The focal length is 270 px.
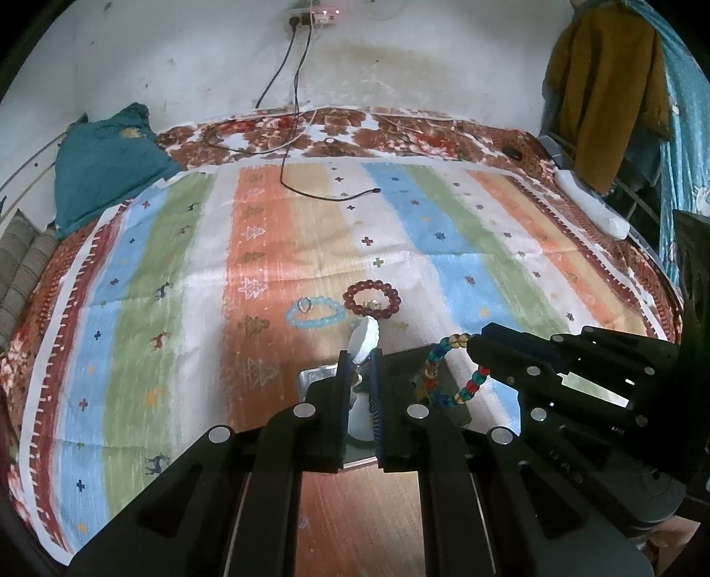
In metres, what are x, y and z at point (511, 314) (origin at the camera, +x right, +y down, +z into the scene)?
(0.243, 0.035, 0.388)

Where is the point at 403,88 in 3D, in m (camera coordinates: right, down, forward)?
(0.167, -0.788, 0.826)

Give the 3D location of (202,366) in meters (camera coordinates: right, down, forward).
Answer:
(-0.183, 0.086, 0.272)

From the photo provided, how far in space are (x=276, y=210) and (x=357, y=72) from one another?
0.71 meters

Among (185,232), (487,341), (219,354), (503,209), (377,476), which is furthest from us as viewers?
(503,209)

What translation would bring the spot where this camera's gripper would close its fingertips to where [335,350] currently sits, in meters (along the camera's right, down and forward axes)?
(-0.028, 0.035, 0.191)

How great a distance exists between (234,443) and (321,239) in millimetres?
406

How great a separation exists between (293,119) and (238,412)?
0.91 meters

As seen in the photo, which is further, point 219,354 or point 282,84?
point 282,84

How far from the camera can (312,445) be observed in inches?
2.59

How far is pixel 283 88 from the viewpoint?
0.75 m

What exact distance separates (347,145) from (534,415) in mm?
823

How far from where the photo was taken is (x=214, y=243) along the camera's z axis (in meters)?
0.41

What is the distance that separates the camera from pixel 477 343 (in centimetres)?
14.1

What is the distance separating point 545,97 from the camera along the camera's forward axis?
33.50 inches

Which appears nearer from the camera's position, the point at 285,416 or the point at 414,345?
the point at 285,416

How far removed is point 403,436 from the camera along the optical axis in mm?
68

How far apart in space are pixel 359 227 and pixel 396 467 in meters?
0.45

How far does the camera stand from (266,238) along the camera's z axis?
433mm

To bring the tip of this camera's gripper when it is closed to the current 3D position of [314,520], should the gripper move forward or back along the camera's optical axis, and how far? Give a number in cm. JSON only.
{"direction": "forward", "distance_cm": 5.2}

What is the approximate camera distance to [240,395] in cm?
25.4

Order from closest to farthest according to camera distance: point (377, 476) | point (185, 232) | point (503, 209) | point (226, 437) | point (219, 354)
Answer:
point (226, 437) < point (377, 476) < point (219, 354) < point (185, 232) < point (503, 209)

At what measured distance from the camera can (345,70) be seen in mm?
739

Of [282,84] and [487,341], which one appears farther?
[282,84]

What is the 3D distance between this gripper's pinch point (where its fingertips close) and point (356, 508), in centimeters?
18.0

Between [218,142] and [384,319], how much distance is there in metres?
0.77

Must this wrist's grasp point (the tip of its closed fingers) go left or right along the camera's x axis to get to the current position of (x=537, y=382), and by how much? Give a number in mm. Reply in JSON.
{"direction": "right", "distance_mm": 78}
